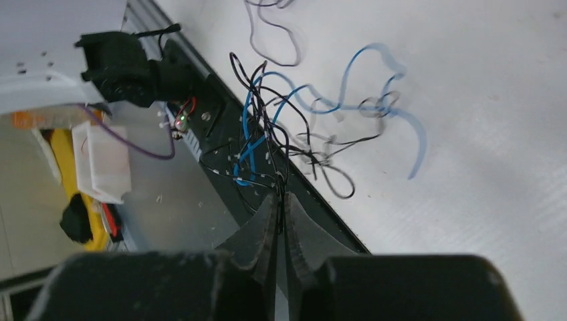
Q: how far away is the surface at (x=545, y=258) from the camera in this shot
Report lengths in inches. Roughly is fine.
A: It's about 8 in away.
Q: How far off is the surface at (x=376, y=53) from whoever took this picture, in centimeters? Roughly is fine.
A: Maybe 27 cm.
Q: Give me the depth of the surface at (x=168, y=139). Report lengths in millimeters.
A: It's roughly 533 mm from the lens.
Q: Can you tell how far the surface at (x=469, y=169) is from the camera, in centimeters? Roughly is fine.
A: Somewhere near 23 cm.
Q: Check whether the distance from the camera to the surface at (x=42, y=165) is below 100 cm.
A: No
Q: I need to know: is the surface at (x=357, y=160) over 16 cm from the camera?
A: Yes
